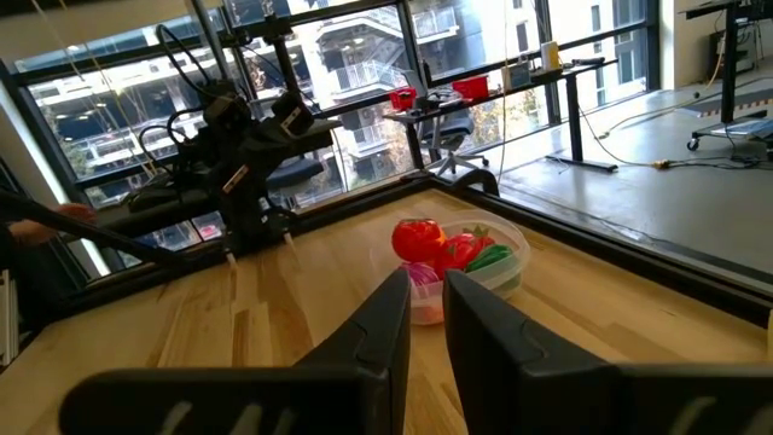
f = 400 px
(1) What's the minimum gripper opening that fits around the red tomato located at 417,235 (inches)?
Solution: 2.3 inches
